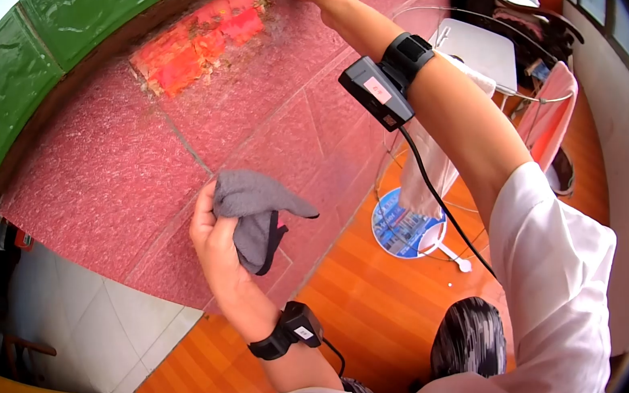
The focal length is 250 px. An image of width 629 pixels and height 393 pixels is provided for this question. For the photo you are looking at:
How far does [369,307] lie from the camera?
67.8 centimetres

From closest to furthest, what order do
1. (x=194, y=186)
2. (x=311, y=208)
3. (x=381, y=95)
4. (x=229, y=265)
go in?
(x=381, y=95) < (x=229, y=265) < (x=194, y=186) < (x=311, y=208)

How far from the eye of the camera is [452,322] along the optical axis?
13.13 inches

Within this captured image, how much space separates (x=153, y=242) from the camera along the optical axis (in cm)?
26.1

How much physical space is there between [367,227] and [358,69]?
67.5cm

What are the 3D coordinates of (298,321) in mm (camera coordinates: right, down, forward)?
(-15, 142, 255)

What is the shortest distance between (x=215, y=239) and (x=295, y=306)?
0.121 m

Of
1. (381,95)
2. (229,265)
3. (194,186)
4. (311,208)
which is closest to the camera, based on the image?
(381,95)

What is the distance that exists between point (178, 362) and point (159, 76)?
35.98 inches

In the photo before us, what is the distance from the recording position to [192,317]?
729 mm

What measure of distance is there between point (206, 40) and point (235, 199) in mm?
170

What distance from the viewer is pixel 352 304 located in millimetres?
692

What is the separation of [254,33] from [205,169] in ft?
0.591

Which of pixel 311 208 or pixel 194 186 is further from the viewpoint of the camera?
pixel 311 208

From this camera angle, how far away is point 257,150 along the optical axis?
34.9 cm

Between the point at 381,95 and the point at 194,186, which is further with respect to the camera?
the point at 194,186

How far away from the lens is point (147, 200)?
0.762 feet

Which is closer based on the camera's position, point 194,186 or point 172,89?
point 172,89

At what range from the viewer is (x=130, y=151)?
0.193 meters

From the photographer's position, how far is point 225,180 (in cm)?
21.8

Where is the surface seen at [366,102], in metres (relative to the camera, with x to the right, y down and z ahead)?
(0.047, -0.082, 0.204)

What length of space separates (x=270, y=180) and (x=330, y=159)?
307 millimetres

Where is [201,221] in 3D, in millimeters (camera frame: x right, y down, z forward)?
(-117, 26, 238)
